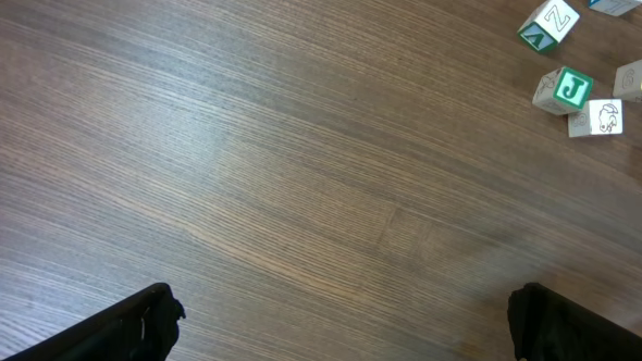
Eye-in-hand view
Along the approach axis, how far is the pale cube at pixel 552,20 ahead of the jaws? I'd say 264 millimeters.
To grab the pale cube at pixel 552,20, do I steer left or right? Should be right.
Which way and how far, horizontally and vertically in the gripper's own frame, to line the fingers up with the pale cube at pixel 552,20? Move the gripper 177 millimeters right and 61 millimeters up.
